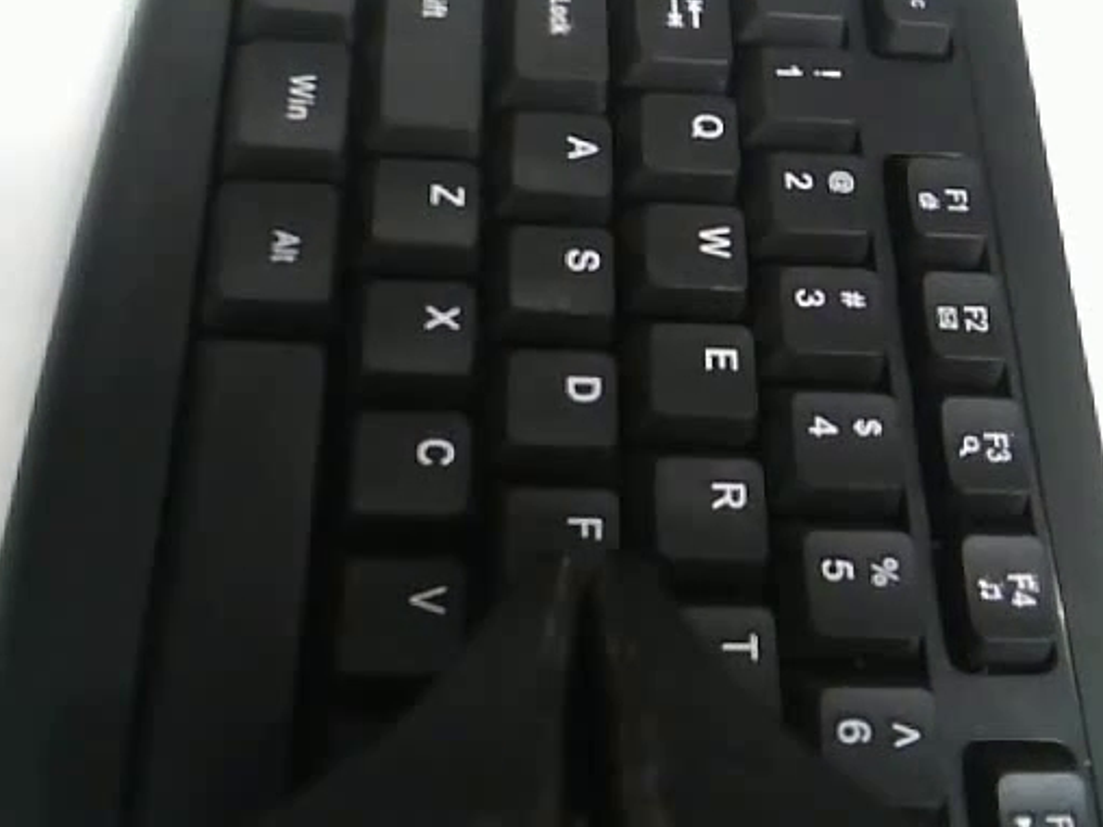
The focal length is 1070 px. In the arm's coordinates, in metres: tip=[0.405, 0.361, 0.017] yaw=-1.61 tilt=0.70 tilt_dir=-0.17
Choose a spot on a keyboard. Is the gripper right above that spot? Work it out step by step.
Keyboard: pixel (506, 242)
Where the gripper would land: (572, 687)
Offset right in the picture ≈ -0.009 m
Offset up in the picture ≈ 0.060 m
Picture right, in the arm's axes = (cos(yaw), sin(yaw)) = (cos(-1.61), sin(-1.61)) = (-0.039, -0.999)
Picture up, in the arm's axes = (-sin(yaw), cos(yaw)) = (0.999, -0.039)
Move = offset right × picture right + offset up × picture up = -0.009 × (-0.039, -0.999) + 0.060 × (0.999, -0.039) = (0.060, 0.007) m
Goal = tip + move = (0.405, 0.361) + (0.060, 0.007) = (0.465, 0.368) m
Length of the move = √(0.060² + 0.007²) = 0.060 m
Lined up (within 0.02 m)? 0.060 ≥ 0.02, so no
